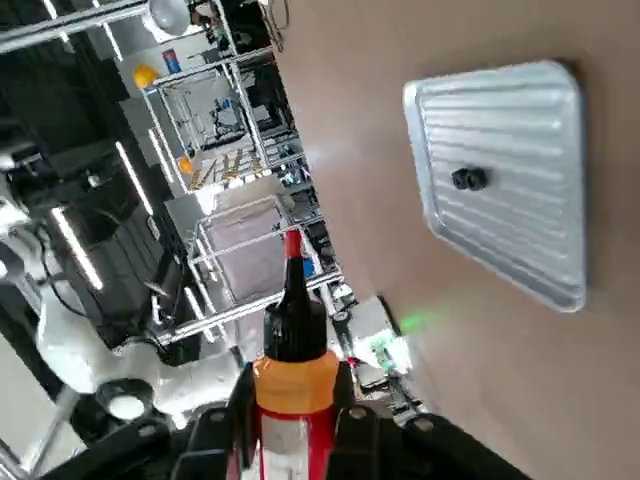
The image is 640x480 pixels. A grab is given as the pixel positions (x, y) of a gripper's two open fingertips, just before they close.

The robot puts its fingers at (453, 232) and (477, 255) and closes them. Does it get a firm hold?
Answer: No

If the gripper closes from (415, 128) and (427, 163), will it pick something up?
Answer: No

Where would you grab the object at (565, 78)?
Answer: [[462, 224], [467, 261]]

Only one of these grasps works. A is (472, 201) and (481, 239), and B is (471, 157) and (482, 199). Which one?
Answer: B

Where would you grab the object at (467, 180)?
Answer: [[467, 158], [476, 197]]

